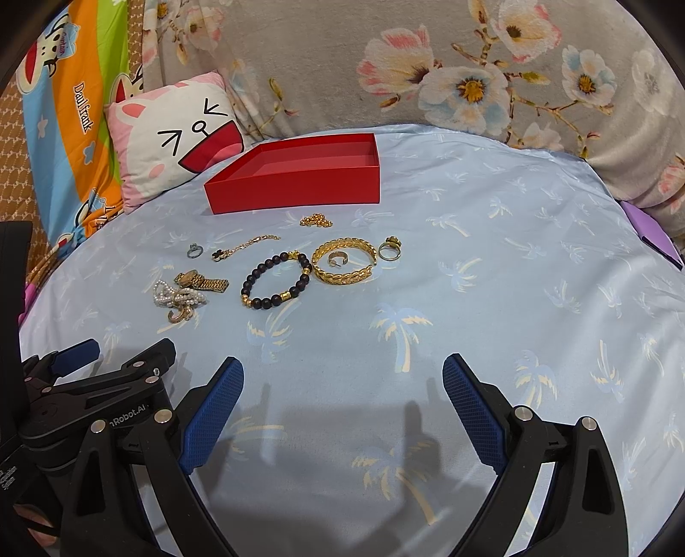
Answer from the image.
pixel <495, 193> depth beyond pixel <543, 394> (m) ... 0.209
pixel <561, 190> vs pixel <184, 402> closest ... pixel <184, 402>
pixel <251, 108> depth from viewpoint (m) ... 0.586
